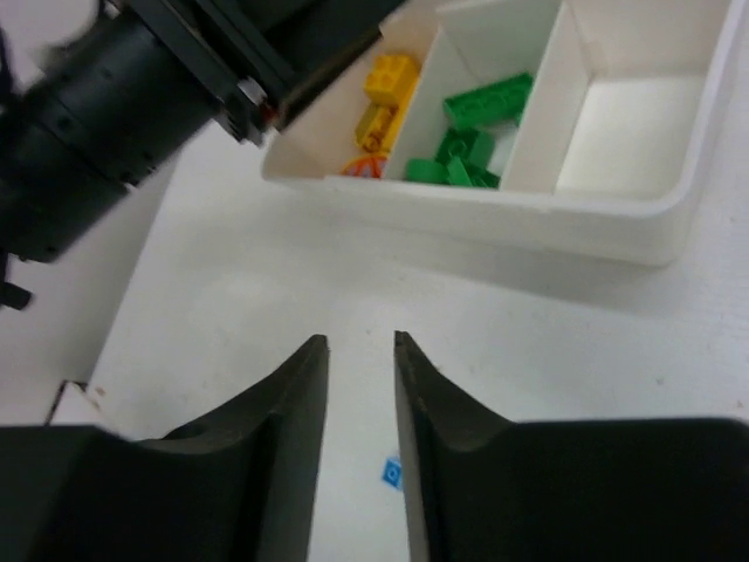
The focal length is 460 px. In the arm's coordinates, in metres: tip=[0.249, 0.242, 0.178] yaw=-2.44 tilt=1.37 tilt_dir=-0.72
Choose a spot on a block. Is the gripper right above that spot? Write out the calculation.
Block: pixel (497, 102)
Where the gripper would land: (537, 411)
Error right in the image ~ 0.020 m (as if seen from straight overhead; perspective puts the point's pixel left of the landing spot)
Error up in the image ~ 0.193 m
Image right, in the arm's axes = (cos(yaw), sin(yaw)) = (cos(-2.44), sin(-2.44)) = (-0.764, -0.645)
Image up, in the arm's axes = (-sin(yaw), cos(yaw)) = (0.645, -0.764)
Move = error right * image right + error up * image up = 0.020 * (-0.764, -0.645) + 0.193 * (0.645, -0.764) = (0.109, -0.160) m
Goal = tip + move = (0.249, 0.242) + (0.109, -0.160) = (0.358, 0.082) m
Length of the move = sqrt(0.109**2 + (-0.160)**2) = 0.194 m
Lined up (within 0.02 m)? 0.194 >= 0.02, so no
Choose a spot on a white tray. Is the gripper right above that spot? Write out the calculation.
White tray: pixel (604, 170)
Where the gripper would land: (537, 411)
Error right in the image ~ 0.067 m
Error up in the image ~ 0.134 m
Image right, in the arm's axes = (cos(yaw), sin(yaw)) = (cos(-2.44), sin(-2.44)) = (-0.764, -0.645)
Image up, in the arm's axes = (-sin(yaw), cos(yaw)) = (0.645, -0.764)
Move = error right * image right + error up * image up = 0.067 * (-0.764, -0.645) + 0.134 * (0.645, -0.764) = (0.035, -0.146) m
Goal = tip + move = (0.249, 0.242) + (0.035, -0.146) = (0.284, 0.096) m
Length of the move = sqrt(0.035**2 + (-0.146)**2) = 0.150 m
Lined up (within 0.02 m)? 0.150 >= 0.02, so no
